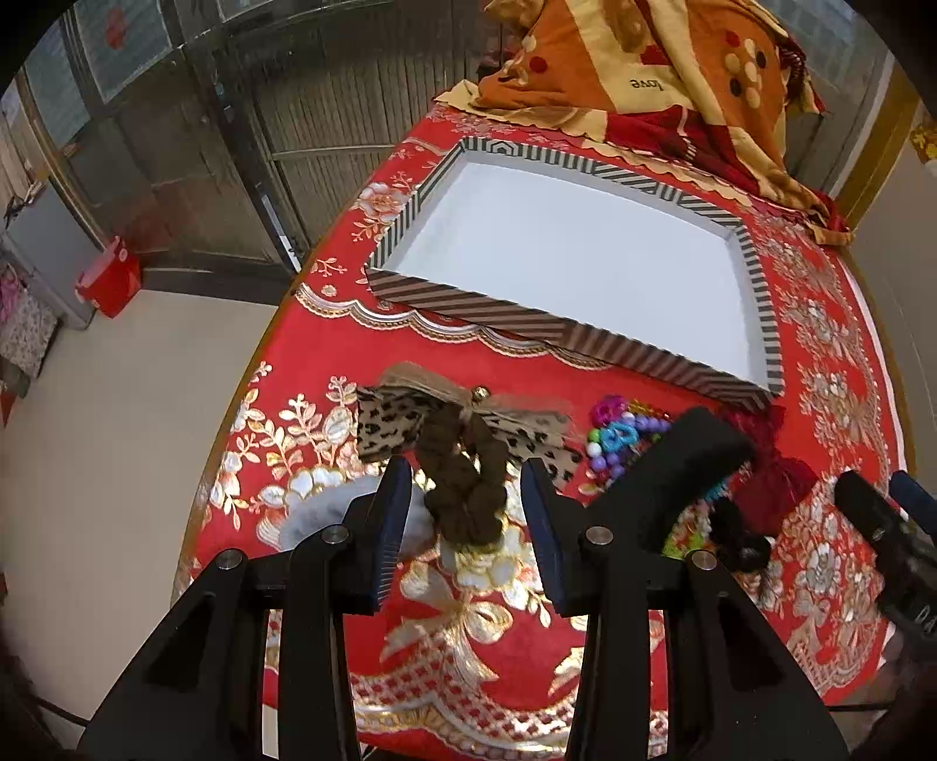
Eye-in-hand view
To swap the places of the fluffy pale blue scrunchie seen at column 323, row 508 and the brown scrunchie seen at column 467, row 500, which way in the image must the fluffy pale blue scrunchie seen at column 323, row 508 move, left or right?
right
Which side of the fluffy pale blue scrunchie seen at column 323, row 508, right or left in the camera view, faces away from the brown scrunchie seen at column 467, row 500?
left
